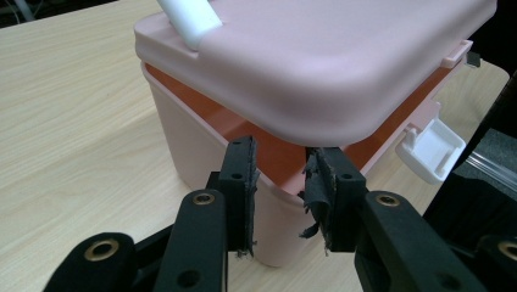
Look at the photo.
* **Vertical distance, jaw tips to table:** 13.9 cm
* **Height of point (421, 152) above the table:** 11.0 cm
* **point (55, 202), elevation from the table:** 0.0 cm
